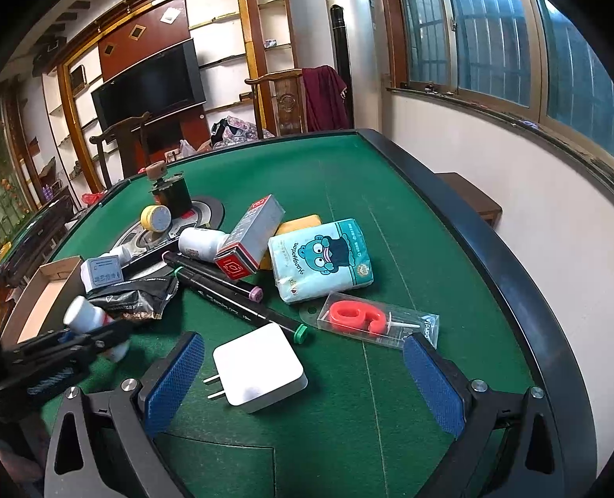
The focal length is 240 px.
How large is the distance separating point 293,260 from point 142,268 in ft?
0.69

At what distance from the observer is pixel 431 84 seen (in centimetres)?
115.7

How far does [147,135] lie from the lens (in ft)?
6.12

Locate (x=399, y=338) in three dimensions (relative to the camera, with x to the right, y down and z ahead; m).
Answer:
(0.066, 0.062, 0.153)

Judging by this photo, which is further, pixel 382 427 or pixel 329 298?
pixel 329 298

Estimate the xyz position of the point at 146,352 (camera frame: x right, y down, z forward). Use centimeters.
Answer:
(-14.5, 9.1, 16.6)

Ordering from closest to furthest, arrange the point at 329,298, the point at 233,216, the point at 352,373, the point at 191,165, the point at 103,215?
the point at 352,373 → the point at 329,298 → the point at 233,216 → the point at 103,215 → the point at 191,165

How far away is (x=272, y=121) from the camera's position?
197.4 cm

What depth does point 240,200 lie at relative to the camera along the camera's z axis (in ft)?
1.19

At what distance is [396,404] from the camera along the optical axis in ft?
0.40

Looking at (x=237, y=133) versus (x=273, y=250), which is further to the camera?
(x=237, y=133)

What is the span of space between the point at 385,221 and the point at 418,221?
44mm

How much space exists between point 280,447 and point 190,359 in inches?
3.27

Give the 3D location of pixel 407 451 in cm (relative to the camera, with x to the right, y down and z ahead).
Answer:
(6.1, 12.0, 9.6)

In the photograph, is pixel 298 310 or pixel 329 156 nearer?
pixel 298 310

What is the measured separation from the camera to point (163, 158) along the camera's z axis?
2.06 meters

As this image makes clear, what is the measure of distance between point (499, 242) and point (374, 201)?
17.7 cm

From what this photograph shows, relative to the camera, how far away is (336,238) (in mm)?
196

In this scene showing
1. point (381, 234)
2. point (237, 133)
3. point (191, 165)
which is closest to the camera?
point (381, 234)

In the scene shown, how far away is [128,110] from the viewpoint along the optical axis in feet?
5.16

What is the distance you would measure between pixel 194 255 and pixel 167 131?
7.862ft

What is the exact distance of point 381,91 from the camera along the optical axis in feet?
5.29

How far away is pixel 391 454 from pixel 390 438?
11 mm
